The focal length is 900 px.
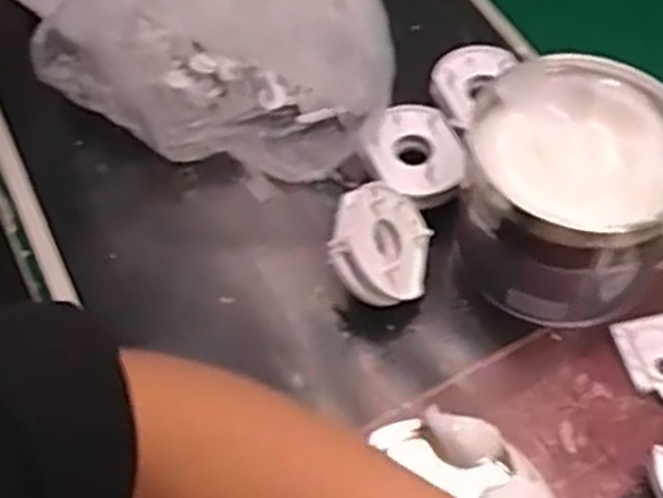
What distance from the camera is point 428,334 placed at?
1.846 ft

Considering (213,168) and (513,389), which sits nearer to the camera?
(513,389)

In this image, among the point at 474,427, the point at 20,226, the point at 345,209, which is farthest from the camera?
the point at 20,226

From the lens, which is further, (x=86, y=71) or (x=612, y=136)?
(x=86, y=71)

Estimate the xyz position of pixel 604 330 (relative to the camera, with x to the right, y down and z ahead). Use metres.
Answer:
(0.165, 0.049, 0.539)

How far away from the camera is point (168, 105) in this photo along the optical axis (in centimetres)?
61.5

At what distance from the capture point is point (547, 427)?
0.506 m

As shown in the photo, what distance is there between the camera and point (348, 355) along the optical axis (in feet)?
1.796

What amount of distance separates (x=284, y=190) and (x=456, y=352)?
0.159m

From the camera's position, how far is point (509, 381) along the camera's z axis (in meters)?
0.524

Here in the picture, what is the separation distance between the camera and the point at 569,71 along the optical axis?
538 millimetres

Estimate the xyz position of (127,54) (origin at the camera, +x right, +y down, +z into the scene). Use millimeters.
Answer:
(-134, -128, 601)

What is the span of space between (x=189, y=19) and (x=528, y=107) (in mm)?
221

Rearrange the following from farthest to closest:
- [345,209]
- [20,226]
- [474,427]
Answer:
[20,226] > [345,209] > [474,427]

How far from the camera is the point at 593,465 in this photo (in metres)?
0.494

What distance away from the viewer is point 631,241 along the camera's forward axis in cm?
46.7

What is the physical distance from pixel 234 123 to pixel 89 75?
0.321 feet

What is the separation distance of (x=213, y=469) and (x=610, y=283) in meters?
0.278

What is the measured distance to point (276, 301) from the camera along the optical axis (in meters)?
0.575

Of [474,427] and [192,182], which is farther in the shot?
[192,182]

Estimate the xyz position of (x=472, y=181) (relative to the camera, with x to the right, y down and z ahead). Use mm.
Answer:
(85, -41, 537)

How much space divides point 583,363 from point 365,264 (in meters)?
0.142

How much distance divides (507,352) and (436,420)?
0.070 metres
